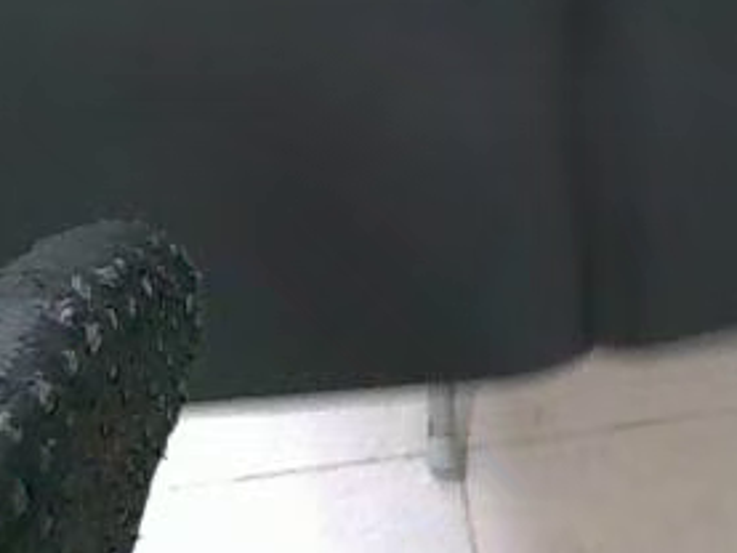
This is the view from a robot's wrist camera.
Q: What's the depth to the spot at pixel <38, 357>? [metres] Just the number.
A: 0.075
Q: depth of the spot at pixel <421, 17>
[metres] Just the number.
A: 0.200
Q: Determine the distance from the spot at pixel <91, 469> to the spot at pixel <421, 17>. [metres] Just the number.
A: 0.139
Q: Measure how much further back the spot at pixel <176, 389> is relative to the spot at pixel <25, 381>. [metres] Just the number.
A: 0.027
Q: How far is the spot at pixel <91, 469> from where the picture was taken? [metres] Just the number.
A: 0.079
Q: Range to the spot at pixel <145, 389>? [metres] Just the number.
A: 0.090
